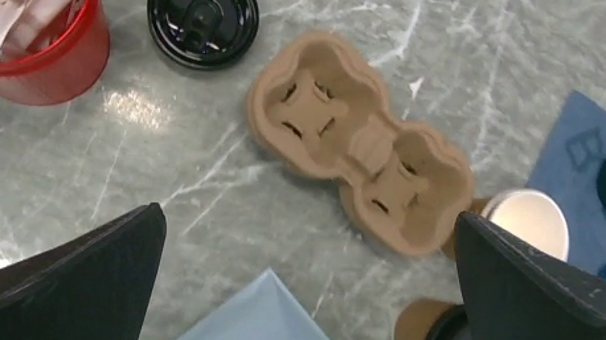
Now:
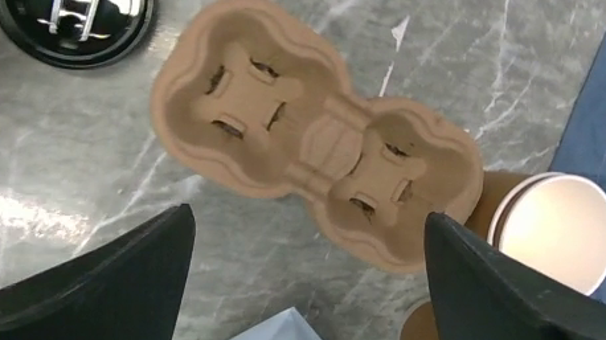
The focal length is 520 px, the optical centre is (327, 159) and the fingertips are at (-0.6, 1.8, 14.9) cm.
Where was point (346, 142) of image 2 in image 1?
[381, 146]
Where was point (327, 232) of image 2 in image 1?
[362, 213]
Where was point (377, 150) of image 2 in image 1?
[395, 165]
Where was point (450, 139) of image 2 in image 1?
[453, 158]
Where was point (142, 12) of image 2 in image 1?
[245, 39]
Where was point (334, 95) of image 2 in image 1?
[375, 113]
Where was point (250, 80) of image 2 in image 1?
[313, 97]
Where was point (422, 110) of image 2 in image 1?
[435, 133]
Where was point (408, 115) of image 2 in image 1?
[425, 135]
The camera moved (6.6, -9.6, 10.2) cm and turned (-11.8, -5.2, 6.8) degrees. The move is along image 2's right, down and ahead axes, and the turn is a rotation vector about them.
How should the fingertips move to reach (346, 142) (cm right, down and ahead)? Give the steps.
Match in image 1: (381, 146)
Lens distortion: small
Corrected for the turn = (381, 146) rotated by (11.8, 5.2, -6.8) degrees = (423, 26)
Shift in y = 26 - 142 = -116 px
Pixels from centre = 26 - 159 = -133 px
Depth = (focal length * move down - pixels from centre * move ahead) / shift = (520 * (-9.6) - (-133) * 10.2) / (-116) = (-4992 - (-1356.6)) / (-116) = -3635.4 / (-116) = 31.3 cm
Right of the camera = (x - centre x) * depth / focal length = (346 - 327) * 31.3 / 520 = 1.1 cm
Down from the camera = (y - centre y) * depth / focal length = (142 - 159) * 31.3 / 520 = -1.0 cm
From the fingertips = (right, down, depth) - fingertips = (1.1, -1.0, 31.3) - (-0.6, 1.8, 14.9) = (1.7, -2.8, 16.4) cm
Would closing now pinch that exact spot? no
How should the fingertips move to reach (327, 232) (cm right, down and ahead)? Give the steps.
Match in image 1: (362, 213)
Lens distortion: small
Corrected for the turn = (362, 213) rotated by (11.8, 5.2, -6.8) degrees = (410, 98)
Shift in y = 98 - 232 = -134 px
Pixels from centre = 98 - 159 = -61 px
Depth = (focal length * move down - pixels from centre * move ahead) / shift = (520 * (-9.6) - (-61) * 10.2) / (-134) = (-4992 - (-622.2)) / (-134) = -4369.8 / (-134) = 32.6 cm
Right of the camera = (x - centre x) * depth / focal length = (327 - 327) * 32.6 / 520 = 0.0 cm
Down from the camera = (y - centre y) * depth / focal length = (232 - 159) * 32.6 / 520 = 4.6 cm
From the fingertips = (right, down, depth) - fingertips = (0.0, 4.6, 32.6) - (-0.6, 1.8, 14.9) = (0.6, 2.8, 17.7) cm
Would closing now pinch that exact spot? no
